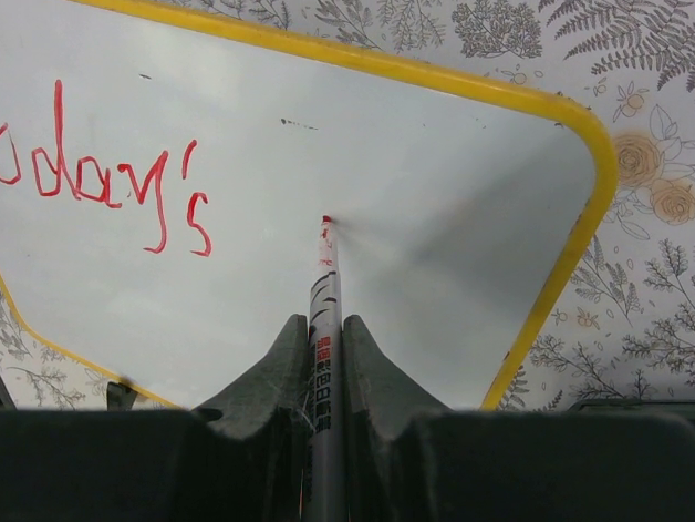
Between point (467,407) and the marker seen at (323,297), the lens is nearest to the marker seen at (323,297).
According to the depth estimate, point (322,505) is 0.087 m from the camera.
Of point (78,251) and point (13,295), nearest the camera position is point (78,251).
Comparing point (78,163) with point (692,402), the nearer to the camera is point (78,163).
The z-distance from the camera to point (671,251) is 0.331 m.
